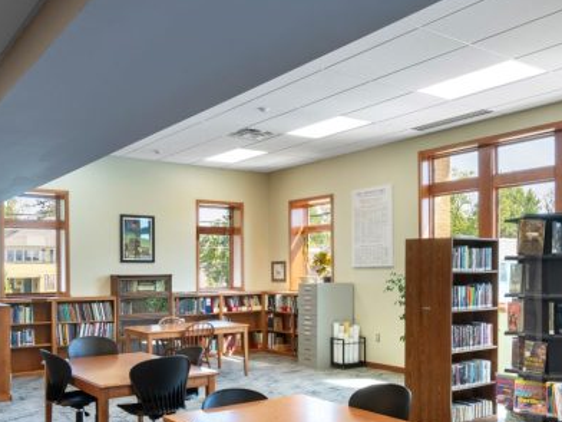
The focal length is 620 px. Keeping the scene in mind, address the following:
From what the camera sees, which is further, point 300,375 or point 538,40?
point 300,375

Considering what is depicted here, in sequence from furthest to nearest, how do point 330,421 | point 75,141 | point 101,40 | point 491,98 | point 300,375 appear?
point 300,375, point 491,98, point 75,141, point 330,421, point 101,40

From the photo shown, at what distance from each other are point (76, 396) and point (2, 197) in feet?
7.39

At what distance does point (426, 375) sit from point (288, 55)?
379cm

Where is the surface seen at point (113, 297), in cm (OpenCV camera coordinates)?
(-247, 134, 944)

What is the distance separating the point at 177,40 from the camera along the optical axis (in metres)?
2.25

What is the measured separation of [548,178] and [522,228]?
8.95 ft

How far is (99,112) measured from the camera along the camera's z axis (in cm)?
321

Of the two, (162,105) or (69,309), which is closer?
(162,105)

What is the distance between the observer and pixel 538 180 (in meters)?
6.94

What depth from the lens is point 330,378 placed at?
8.20 metres

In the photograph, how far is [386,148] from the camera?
8967mm

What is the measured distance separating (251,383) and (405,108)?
3891 millimetres

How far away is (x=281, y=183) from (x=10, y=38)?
8.54 metres

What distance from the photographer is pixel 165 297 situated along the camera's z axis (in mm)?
9764

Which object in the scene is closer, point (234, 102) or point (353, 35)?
point (353, 35)

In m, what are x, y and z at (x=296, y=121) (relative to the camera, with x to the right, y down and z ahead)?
(0.21, -1.04, 7.58)

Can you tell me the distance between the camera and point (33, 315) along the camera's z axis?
890 cm

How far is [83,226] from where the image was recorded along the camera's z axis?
31.5 ft

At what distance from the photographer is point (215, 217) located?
1097 cm

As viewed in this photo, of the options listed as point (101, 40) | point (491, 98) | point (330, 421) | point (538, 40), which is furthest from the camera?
point (491, 98)

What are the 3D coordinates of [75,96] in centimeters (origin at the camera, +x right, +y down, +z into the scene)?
(-91, -50, 291)

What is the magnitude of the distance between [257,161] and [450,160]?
3.38 meters
